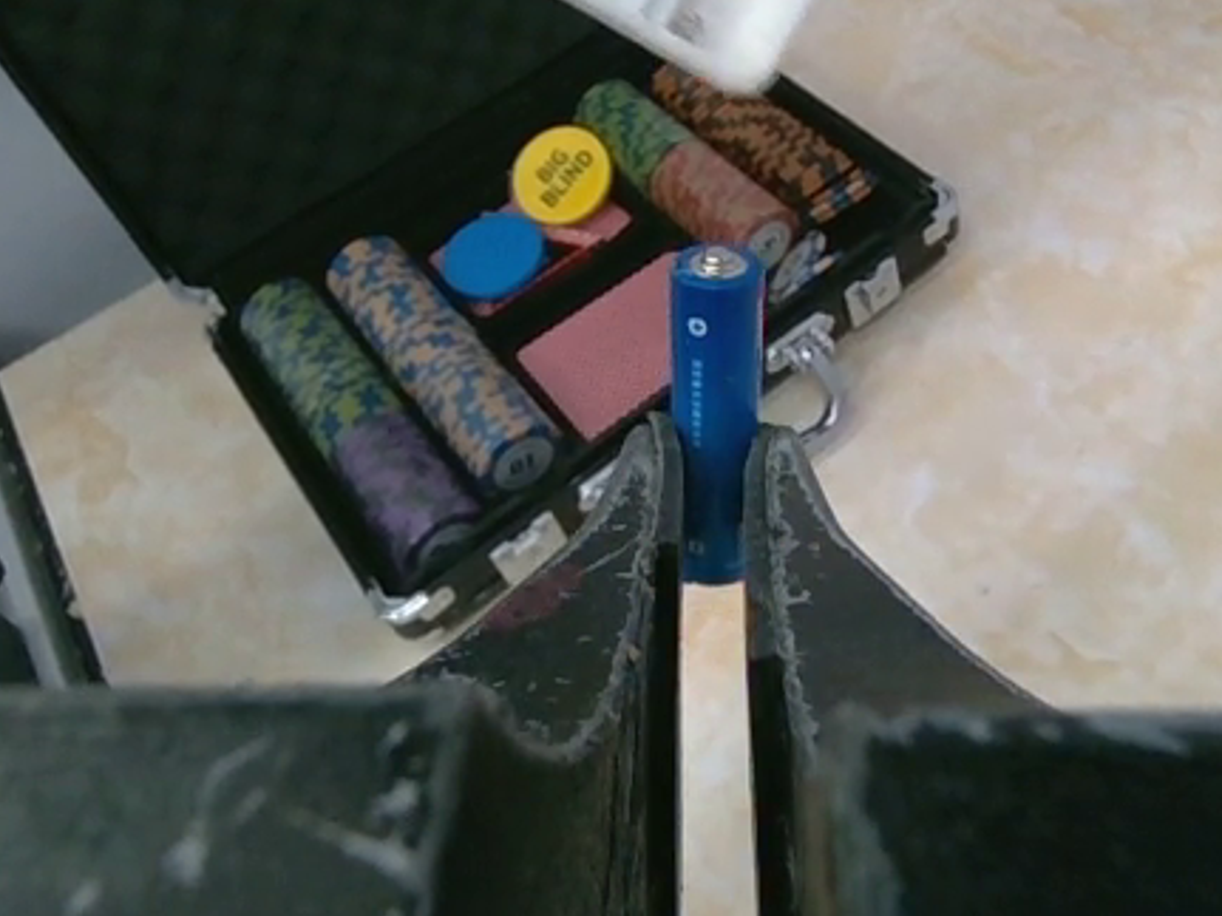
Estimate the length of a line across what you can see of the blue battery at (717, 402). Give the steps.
Actual size ≈ 3.6 cm
Endpoints: (717, 248), (717, 582)
Apparent size = 582 − 248 = 334 px
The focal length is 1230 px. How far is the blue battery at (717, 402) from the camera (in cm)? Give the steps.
Depth = focal length × actual size ÷ apparent size = 1230 × 3.6 ÷ 334 = 13.3 cm
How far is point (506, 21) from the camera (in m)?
0.634
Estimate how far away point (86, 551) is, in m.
0.549
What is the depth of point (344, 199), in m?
0.609
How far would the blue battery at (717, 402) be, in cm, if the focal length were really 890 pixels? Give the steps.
Depth = focal length × actual size ÷ apparent size = 890 × 3.6 ÷ 334 = 9.6 cm
